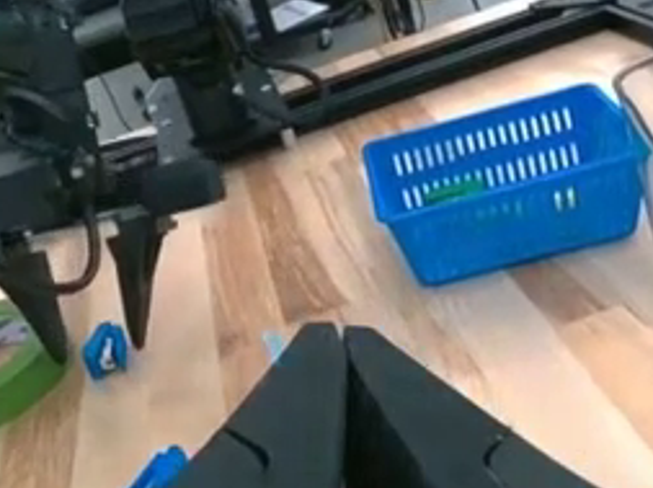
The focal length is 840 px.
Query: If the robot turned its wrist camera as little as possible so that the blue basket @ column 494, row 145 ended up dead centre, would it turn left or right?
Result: right
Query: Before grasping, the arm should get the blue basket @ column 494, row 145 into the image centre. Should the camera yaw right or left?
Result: right
